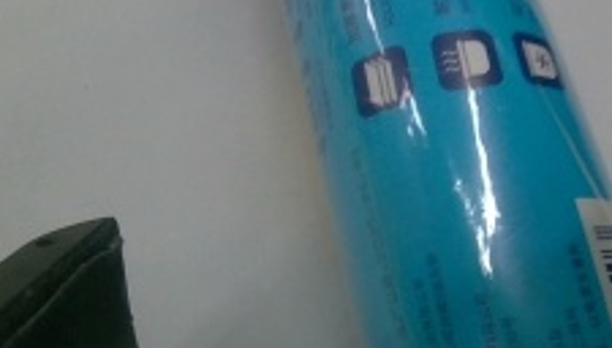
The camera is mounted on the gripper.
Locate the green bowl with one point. No green bowl in view, so I can't say.
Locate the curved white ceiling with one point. I can't answer that: there isn't a curved white ceiling in the photo.
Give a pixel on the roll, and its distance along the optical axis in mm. (x=458, y=186), 101 millimetres
